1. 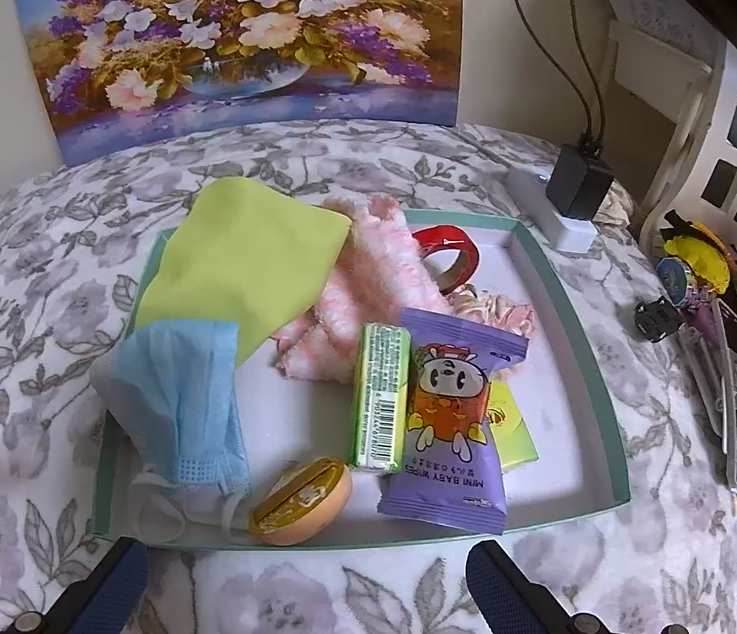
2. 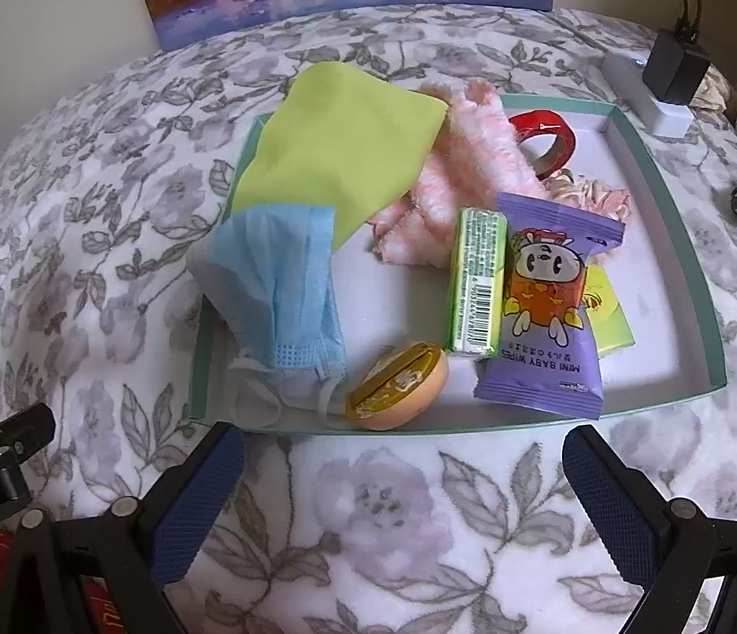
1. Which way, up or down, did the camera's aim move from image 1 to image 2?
down
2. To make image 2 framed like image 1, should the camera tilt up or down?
up
